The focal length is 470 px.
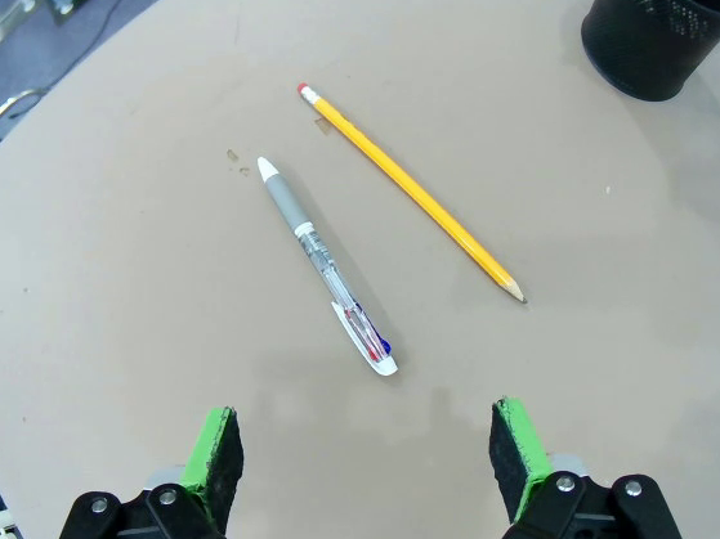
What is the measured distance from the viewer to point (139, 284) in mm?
267

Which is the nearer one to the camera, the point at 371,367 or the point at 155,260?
the point at 371,367

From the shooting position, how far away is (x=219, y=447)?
0.379 feet

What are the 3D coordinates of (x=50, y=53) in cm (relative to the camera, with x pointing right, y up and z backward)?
(-117.0, 84.2, -136.7)

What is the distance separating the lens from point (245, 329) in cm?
25.4

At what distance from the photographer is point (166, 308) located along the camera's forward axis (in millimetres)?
262

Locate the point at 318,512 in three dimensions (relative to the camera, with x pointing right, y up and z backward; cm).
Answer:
(-2.2, -13.4, -23.2)

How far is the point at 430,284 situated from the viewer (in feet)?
0.800

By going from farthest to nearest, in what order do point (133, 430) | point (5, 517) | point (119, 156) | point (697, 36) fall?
point (5, 517), point (119, 156), point (133, 430), point (697, 36)

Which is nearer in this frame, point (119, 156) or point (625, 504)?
point (625, 504)

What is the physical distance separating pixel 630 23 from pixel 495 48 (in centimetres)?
8.9

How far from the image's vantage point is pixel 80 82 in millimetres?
300

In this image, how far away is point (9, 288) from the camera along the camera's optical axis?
28.3 cm

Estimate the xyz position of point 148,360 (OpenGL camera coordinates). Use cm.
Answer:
(-12.8, -5.5, -25.9)

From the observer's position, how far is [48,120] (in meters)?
0.299

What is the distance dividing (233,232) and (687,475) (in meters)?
0.306

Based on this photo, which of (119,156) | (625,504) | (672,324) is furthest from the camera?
(119,156)

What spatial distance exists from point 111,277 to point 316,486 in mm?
181

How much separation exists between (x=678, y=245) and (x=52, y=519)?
45.7 cm

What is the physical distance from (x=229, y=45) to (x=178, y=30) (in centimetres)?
5.1

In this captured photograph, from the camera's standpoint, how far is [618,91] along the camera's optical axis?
0.811 feet

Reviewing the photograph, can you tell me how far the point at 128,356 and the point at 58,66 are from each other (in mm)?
1664

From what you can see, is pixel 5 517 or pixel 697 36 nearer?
pixel 697 36
